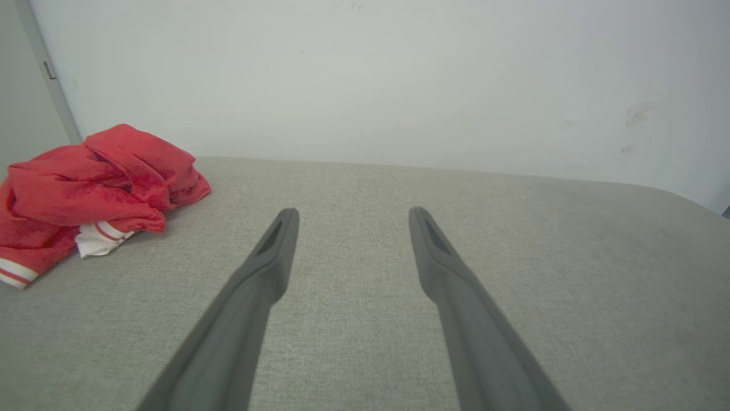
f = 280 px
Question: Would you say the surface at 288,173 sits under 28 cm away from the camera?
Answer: no

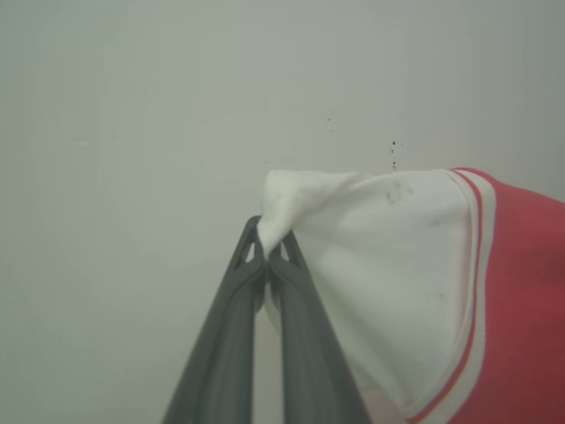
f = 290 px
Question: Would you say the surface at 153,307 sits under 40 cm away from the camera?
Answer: yes

